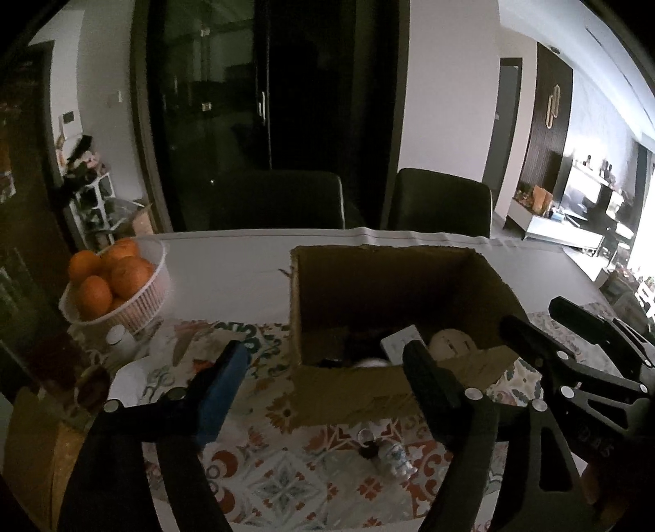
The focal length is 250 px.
Question: Quick one: depth of the spot at pixel x=116, y=327 (m)? Use a full sentence.
Answer: From the viewpoint of this photo, the spot at pixel x=116, y=327 is 0.263 m away.

Question: From this vantage point, how far off is the spot at pixel x=352, y=98 (m)? Use a full sentence.
Answer: The camera sees the spot at pixel x=352, y=98 at a depth of 1.173 m.

Question: What is the Euclidean distance between the spot at pixel x=381, y=305 and the spot at pixel x=352, y=98 (m)? Use a full sentence.
Answer: The segment joining the spot at pixel x=381, y=305 and the spot at pixel x=352, y=98 has a length of 1.361 m.

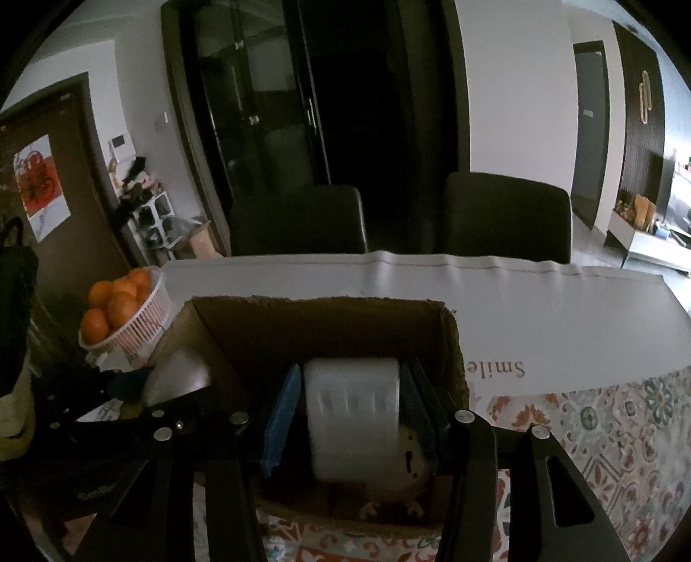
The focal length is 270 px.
Question: Quick one: depth of the spot at pixel x=187, y=248 (m)? Use a full sentence.
Answer: From the viewpoint of this photo, the spot at pixel x=187, y=248 is 1.480 m away.

Question: From this vantage point, how far off is the spot at pixel x=569, y=394 (m)? Use a full sentence.
Answer: The camera sees the spot at pixel x=569, y=394 at a depth of 0.232 m.

Question: What is the Euclidean distance between the spot at pixel x=385, y=371 and the spot at pixel x=188, y=169 (m)? Use a full sentence.
Answer: The segment joining the spot at pixel x=385, y=371 and the spot at pixel x=188, y=169 has a length of 1.786 m.

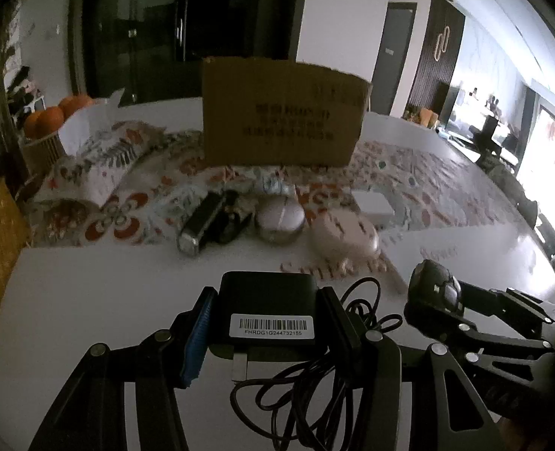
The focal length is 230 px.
Question: Quick one: depth of the spot at pixel x=167, y=332 (m)? Use a full sentence.
Answer: From the viewpoint of this photo, the spot at pixel x=167, y=332 is 0.074 m away.

Question: From this vantage point, how far off is the spot at pixel x=259, y=118 (m)? Use a full sentence.
Answer: The camera sees the spot at pixel x=259, y=118 at a depth of 0.275 m.

Question: What is the Euclidean distance between the spot at pixel x=248, y=406 and the spot at pixel x=257, y=225 (m)? Use a full sentence.
Answer: The segment joining the spot at pixel x=248, y=406 and the spot at pixel x=257, y=225 has a length of 0.161 m.

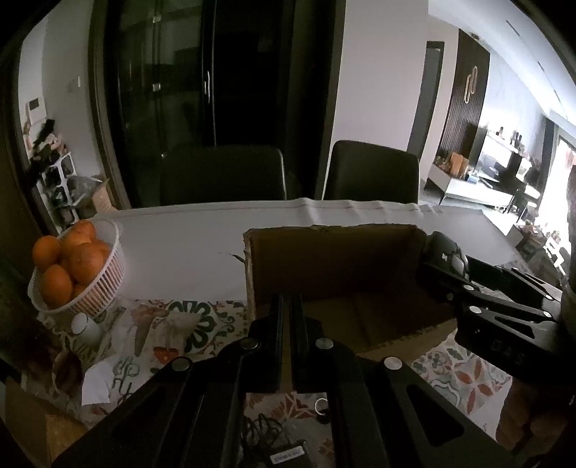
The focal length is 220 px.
Question: Quick one: depth of the spot at pixel x=167, y=265 (m)? Use a full sentence.
Answer: From the viewpoint of this photo, the spot at pixel x=167, y=265 is 0.383 m away.

Question: From this vantage point, how far off is the spot at pixel x=206, y=76 (m)? Use a full sentence.
Answer: The camera sees the spot at pixel x=206, y=76 at a depth of 0.956 m.

Question: What is the Euclidean distance between the spot at pixel x=208, y=155 and the spot at pixel x=442, y=91 (m)? Use a full sentence.
Answer: The segment joining the spot at pixel x=208, y=155 and the spot at pixel x=442, y=91 has a length of 2.884 m.

